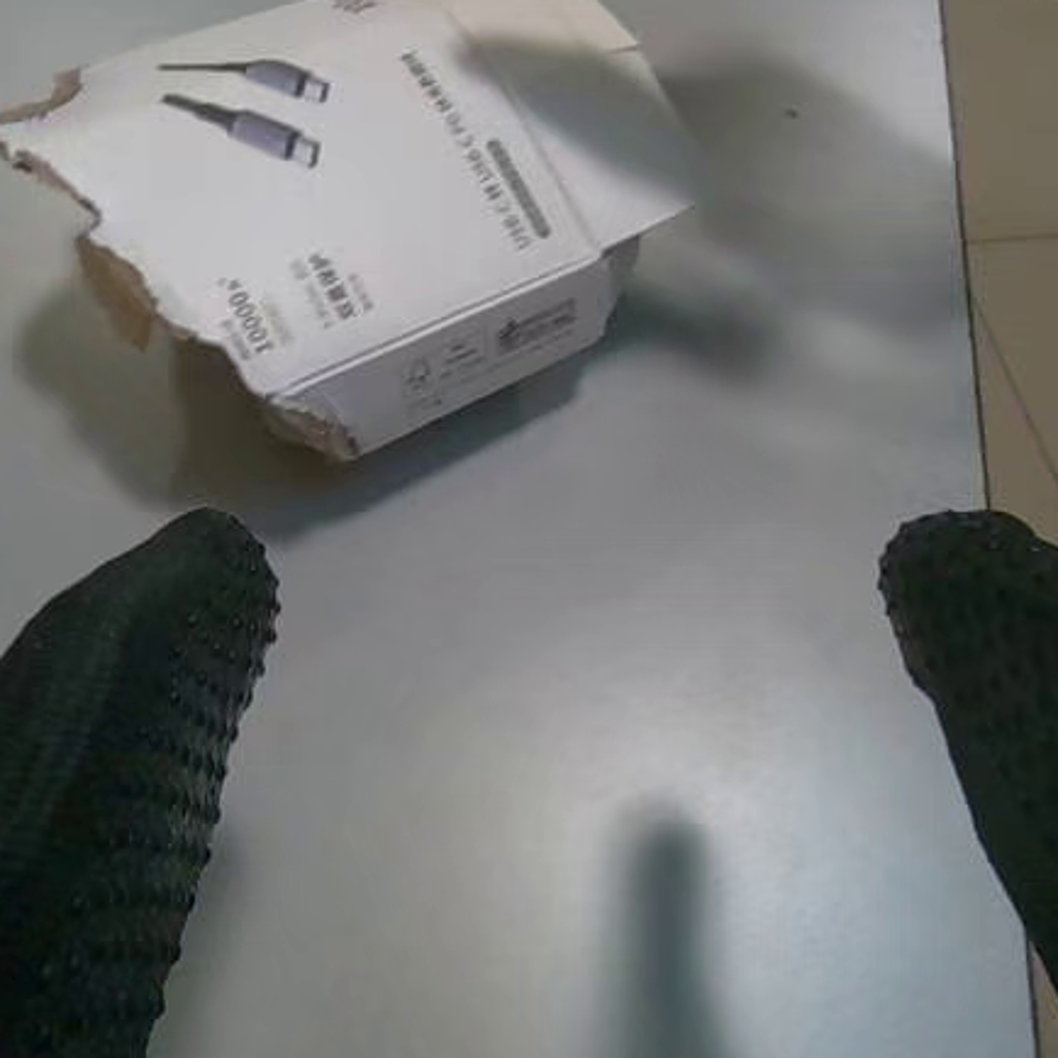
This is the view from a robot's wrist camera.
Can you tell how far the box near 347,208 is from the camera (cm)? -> ~17.5 cm
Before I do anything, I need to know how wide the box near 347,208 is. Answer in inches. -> ~4.5 in
